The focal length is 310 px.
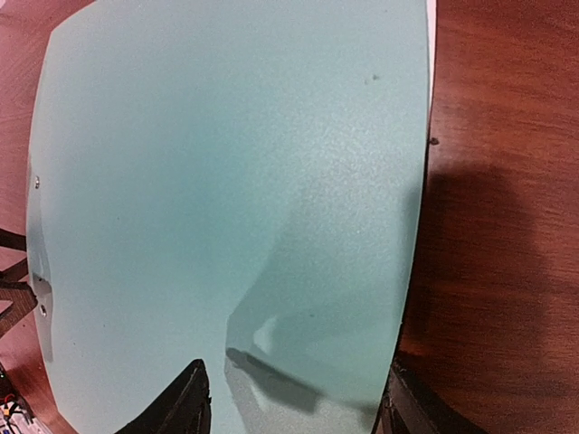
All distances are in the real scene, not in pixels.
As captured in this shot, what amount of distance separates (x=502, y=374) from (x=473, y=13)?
0.429ft

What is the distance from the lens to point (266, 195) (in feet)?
0.353

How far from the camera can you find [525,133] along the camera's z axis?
3.06 inches

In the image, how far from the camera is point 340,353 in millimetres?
98

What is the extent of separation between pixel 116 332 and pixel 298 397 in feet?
0.365

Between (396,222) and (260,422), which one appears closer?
(396,222)

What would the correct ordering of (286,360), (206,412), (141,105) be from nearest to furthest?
(206,412), (286,360), (141,105)

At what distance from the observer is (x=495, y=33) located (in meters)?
0.078

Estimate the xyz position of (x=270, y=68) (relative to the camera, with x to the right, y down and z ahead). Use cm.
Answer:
(-0.6, -5.4, 10.5)

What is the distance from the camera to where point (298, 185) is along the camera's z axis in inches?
4.04

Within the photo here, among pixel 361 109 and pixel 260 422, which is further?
pixel 260 422

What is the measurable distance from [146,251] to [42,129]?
0.160 metres

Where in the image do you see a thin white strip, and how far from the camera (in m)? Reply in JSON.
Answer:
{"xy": [429, 54], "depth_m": 0.084}

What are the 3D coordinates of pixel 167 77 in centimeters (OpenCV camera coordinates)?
(-5.5, -6.3, 12.6)

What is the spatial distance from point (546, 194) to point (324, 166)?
0.077 m

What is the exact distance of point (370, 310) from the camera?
3.71 inches

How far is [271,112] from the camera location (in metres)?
0.106

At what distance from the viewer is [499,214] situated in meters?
0.083
